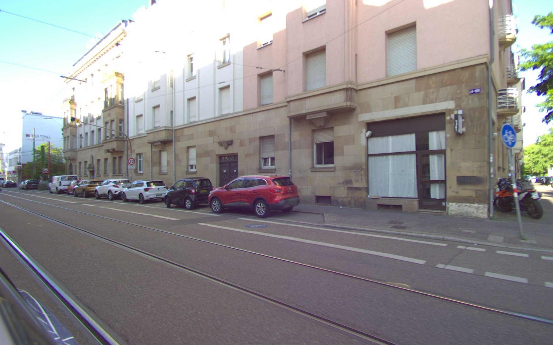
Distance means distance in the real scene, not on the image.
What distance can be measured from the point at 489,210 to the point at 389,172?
3.53m

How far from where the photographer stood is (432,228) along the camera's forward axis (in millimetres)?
8163

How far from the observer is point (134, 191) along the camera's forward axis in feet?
60.8

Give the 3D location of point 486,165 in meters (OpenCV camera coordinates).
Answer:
(7.04, -0.18, 9.45)

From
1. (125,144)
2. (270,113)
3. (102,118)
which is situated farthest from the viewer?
(102,118)

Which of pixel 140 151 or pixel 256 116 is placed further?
pixel 140 151

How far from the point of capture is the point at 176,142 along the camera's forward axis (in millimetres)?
22365

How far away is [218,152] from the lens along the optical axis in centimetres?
1883

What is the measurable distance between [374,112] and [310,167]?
3.90m

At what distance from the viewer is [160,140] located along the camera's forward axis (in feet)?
74.9

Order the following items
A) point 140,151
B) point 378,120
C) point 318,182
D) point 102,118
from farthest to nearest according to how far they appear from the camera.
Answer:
point 102,118 → point 140,151 → point 318,182 → point 378,120

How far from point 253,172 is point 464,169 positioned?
1029 cm

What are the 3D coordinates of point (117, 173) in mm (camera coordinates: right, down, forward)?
(-16303, 194, 30196)

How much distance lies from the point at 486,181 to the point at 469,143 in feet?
4.46

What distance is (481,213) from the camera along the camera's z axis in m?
9.54

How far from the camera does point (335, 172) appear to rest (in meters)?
13.2

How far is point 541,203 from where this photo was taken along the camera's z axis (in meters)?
9.26

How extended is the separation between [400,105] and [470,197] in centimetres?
405

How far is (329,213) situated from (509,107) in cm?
991

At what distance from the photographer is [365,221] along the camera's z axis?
9.52 meters

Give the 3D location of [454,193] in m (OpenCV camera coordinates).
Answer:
(6.39, 0.73, 10.04)

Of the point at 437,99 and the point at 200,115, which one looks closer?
the point at 437,99

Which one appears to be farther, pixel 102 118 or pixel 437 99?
pixel 102 118
